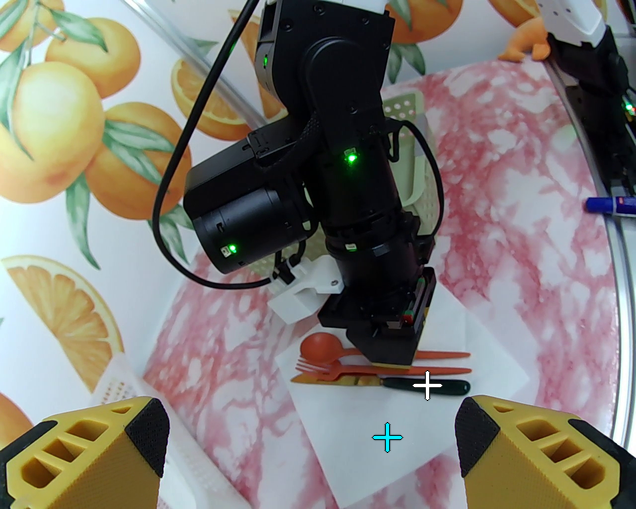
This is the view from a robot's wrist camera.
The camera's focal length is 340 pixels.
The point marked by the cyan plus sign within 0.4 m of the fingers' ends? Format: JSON {"estimate": true}
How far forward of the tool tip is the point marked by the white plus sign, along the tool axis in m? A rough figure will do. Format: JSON {"estimate_m": 0.11}
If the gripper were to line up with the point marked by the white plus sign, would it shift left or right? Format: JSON {"estimate": "right"}
